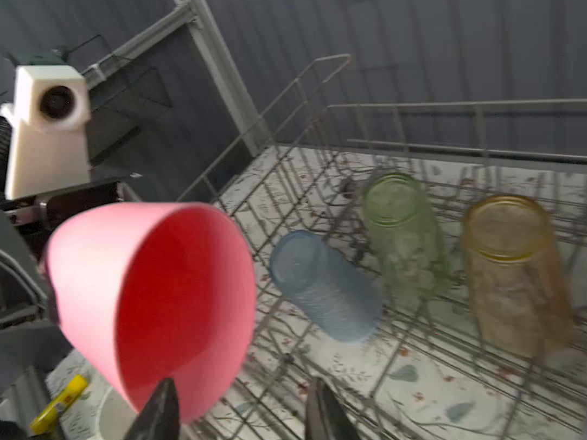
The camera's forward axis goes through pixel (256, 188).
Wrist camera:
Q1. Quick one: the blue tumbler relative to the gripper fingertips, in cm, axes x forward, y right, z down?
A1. (26.4, 7.5, 3.3)

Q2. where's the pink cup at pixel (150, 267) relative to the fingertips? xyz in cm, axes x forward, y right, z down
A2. (10.7, -4.9, -0.9)

